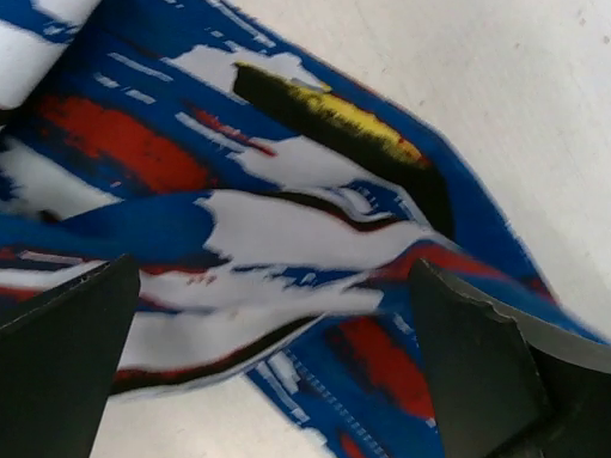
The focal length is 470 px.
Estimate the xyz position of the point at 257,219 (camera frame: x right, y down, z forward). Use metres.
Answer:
(-0.020, -0.004, 0.198)

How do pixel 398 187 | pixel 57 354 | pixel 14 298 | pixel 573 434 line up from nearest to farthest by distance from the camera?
pixel 573 434 < pixel 57 354 < pixel 14 298 < pixel 398 187

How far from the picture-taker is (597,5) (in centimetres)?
23.3

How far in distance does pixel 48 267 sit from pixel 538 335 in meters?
0.18

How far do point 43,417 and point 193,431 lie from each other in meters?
0.18

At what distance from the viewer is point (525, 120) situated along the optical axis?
240 mm

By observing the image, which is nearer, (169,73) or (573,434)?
(573,434)

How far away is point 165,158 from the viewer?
0.697 feet

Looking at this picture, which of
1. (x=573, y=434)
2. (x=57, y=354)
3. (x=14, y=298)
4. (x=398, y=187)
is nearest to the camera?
(x=573, y=434)

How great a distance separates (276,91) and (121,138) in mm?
76

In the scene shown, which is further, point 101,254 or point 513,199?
point 513,199

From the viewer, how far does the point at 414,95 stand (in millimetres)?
233

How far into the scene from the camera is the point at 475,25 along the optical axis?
230 millimetres

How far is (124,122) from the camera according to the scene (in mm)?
211

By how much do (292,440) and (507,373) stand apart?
206 mm

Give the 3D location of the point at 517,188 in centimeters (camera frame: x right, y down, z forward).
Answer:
(11.2, -2.2, 24.6)

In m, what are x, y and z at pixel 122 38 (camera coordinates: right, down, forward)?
(-0.086, -0.089, 0.213)

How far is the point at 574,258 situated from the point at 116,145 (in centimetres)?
24.3

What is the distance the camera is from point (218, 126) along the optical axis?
8.52 inches

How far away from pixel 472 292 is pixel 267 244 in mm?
100

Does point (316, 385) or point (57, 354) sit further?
point (316, 385)

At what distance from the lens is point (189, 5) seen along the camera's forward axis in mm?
217

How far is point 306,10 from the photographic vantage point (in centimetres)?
22.3
